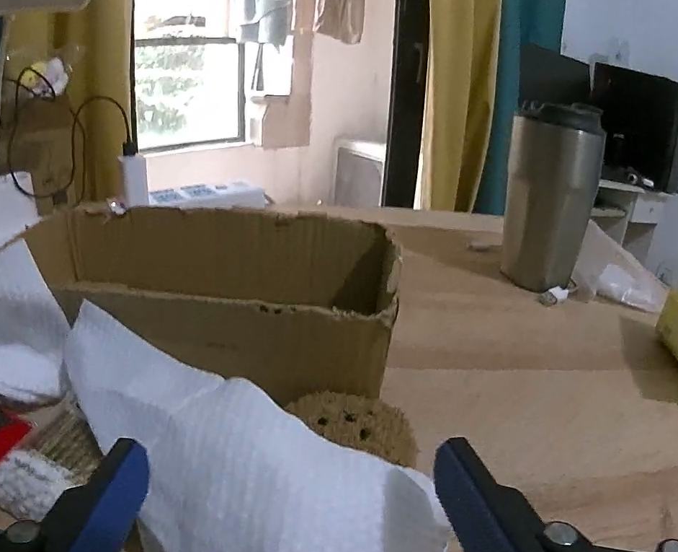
**Question:** Depth reading at the open cardboard box seen at [224, 311]?
**Answer:** ~18.9 centimeters

**Question:** Where in the image can you see a white towel?
**Answer:** [267, 491]

**Question:** Is there a steel tumbler in view? Answer yes or no.
**Answer:** yes

**Question:** How much more remote from the camera is the point at [632, 95] than the point at [599, 382]?
**Answer:** ~113.1 centimeters

